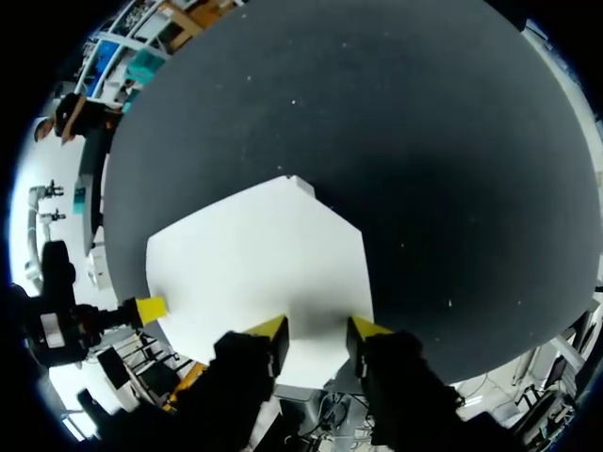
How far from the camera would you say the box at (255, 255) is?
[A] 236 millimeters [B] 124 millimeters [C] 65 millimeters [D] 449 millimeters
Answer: [B] 124 millimeters
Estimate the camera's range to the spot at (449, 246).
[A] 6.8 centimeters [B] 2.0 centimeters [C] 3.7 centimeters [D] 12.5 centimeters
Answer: [D] 12.5 centimeters
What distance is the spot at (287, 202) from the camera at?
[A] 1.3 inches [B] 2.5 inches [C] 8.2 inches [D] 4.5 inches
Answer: [D] 4.5 inches
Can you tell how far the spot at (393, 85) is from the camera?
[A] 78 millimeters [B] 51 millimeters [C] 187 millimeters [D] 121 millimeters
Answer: [D] 121 millimeters
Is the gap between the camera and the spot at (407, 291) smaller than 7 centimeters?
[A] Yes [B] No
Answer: [B] No
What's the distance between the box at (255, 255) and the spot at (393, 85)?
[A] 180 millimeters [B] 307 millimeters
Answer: [A] 180 millimeters
